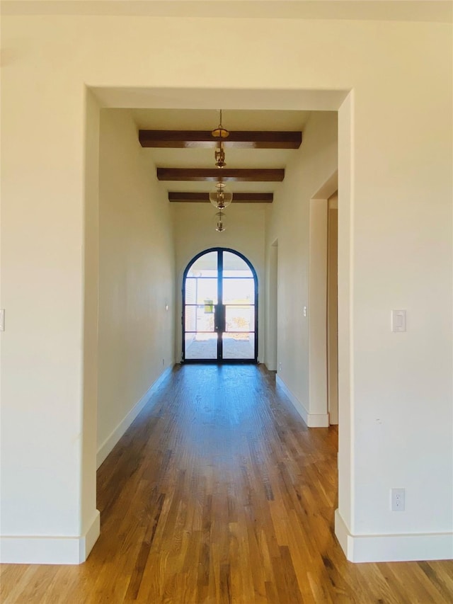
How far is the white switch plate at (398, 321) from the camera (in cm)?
176.1
